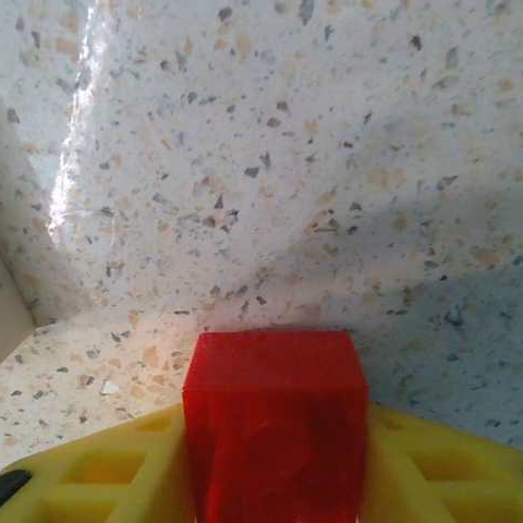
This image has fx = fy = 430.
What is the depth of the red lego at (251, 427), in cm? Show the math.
True span ≈ 3.2 cm
Endpoints: (186, 427), (365, 427)
Span in the image = 365 - 186 = 179 px
Depth = focal length * true span / span in the image = 430 * 3.2 / 179 = 7.7 cm
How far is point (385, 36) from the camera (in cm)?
7.4
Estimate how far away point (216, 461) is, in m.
0.078
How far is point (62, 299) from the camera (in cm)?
9.2
